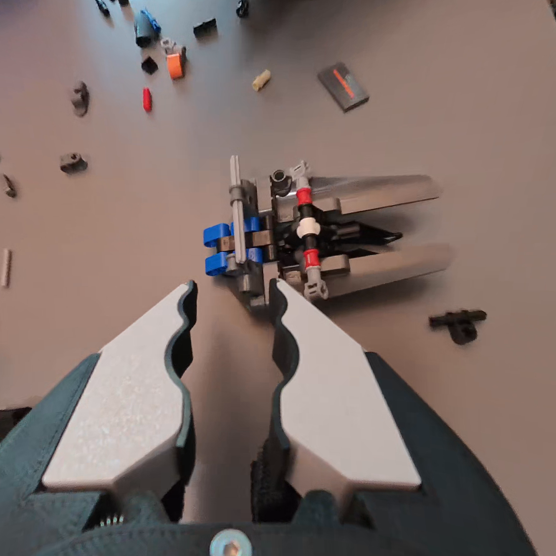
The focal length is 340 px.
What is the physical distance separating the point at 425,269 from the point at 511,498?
103 millimetres

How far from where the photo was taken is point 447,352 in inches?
6.61

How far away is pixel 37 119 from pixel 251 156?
0.151m

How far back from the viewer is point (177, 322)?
101 mm

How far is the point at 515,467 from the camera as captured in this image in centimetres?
15.0

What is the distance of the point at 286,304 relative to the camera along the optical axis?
0.383 ft

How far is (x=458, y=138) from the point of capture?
0.211 metres

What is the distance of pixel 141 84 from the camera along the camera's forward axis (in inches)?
9.08

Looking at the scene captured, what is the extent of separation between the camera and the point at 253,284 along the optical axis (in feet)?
0.513

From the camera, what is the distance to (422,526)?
5.5 centimetres

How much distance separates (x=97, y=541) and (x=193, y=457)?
0.034 m

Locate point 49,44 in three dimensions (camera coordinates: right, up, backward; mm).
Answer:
(-168, 168, -245)

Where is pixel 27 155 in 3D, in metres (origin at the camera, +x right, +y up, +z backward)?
(-0.166, 0.080, -0.211)

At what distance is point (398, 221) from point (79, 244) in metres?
0.180

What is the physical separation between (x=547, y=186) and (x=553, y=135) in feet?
0.103

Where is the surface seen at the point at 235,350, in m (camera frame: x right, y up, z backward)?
(-0.023, -0.037, -0.167)

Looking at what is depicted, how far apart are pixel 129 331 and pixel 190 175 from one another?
13.4 centimetres

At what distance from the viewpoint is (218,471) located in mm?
145
